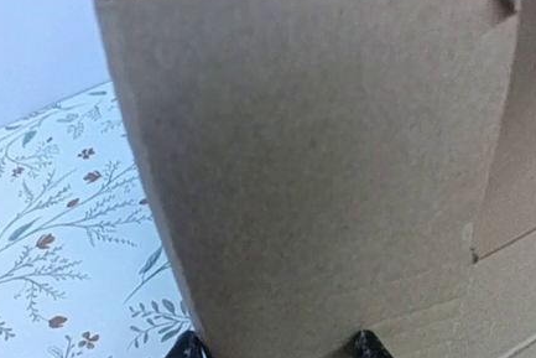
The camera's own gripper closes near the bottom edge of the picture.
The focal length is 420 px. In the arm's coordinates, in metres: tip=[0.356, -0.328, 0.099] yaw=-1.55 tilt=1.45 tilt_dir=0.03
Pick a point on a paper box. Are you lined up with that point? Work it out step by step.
Paper box: pixel (402, 148)
Spot straight below the gripper: (279, 353)
Gap right in the picture ≈ 0.024 m
Gap up in the picture ≈ 0.006 m
Picture right, in the arm's axes = (cos(yaw), sin(yaw)) = (cos(-1.55), sin(-1.55)) = (0.021, -1.000)
Picture up, in the arm's axes = (-sin(yaw), cos(yaw)) = (1.000, 0.021)
Move = gap right × picture right + gap up × picture up = 0.024 × (0.021, -1.000) + 0.006 × (1.000, 0.021) = (0.007, -0.024) m
New position = tip + move = (0.356, -0.328) + (0.007, -0.024) = (0.363, -0.352) m
Distance to move = √(0.007² + (-0.024)²) = 0.025 m
Lined up (within 0.02 m)? 0.025 ≥ 0.02, so no
